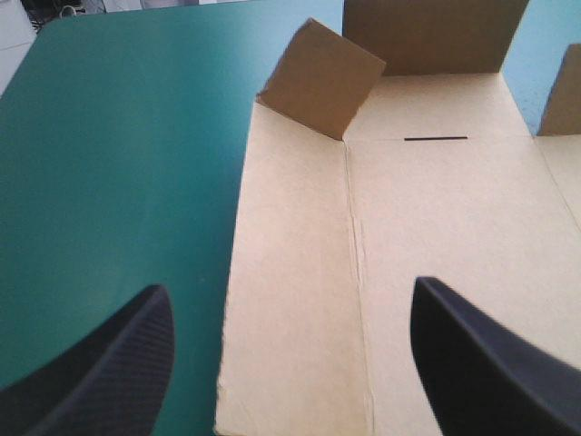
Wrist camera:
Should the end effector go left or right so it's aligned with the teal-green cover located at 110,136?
left

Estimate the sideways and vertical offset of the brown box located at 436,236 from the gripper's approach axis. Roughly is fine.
right by 117 millimetres / down by 83 millimetres

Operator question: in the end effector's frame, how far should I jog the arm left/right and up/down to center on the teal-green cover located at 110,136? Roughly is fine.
left by 176 millimetres / down by 33 millimetres

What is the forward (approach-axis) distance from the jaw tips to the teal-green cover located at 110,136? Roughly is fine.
346 millimetres

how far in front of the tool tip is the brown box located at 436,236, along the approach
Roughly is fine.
216 millimetres

